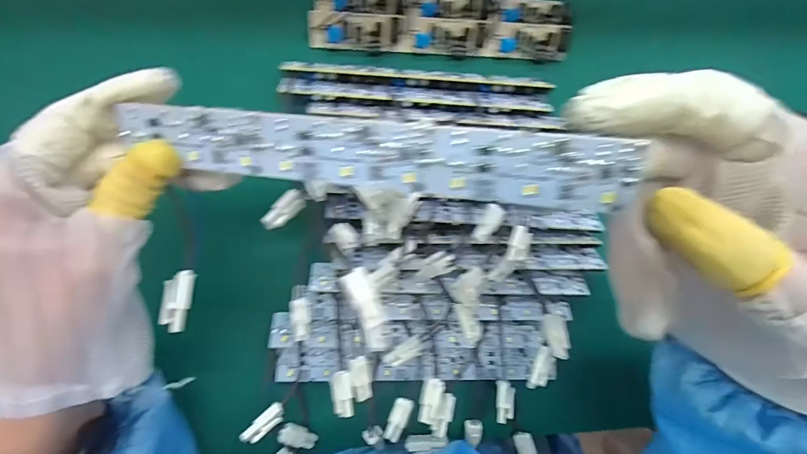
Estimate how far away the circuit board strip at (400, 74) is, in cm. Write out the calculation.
Endpoints: (279, 65), (554, 85)
Actual size ≈ 19.9 cm
Apparent size = √((554 − 279)² + (85 − 65)²) = 276 px
Focal length ≈ 410 px
Distance from the camera = focal length × actual size / apparent size = 410 × 19.9 / 276 = 29.6 cm
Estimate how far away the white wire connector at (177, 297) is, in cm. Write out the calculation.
Endpoints: (181, 270), (170, 333)
Actual size ≈ 2.9 cm
Apparent size = √((181 − 170)² + (333 − 270)²) = 64 px
Distance from the camera = focal length × actual size / apparent size = 410 × 2.9 / 64 = 18.6 cm
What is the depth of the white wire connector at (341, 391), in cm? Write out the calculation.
Endpoints: (338, 371), (346, 418)
Actual size ≈ 2.8 cm
Apparent size = √((346 − 338)² + (418 − 371)²) = 48 px
Distance from the camera = focal length × actual size / apparent size = 410 × 2.8 / 48 = 23.9 cm
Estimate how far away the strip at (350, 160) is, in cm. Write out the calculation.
Endpoints: (119, 133), (641, 173)
Actual size ≈ 18.8 cm
Apparent size = √((641 − 119)² + (173 − 133)²) = 524 px
Distance from the camera = focal length × actual size / apparent size = 410 × 18.8 / 524 = 14.7 cm
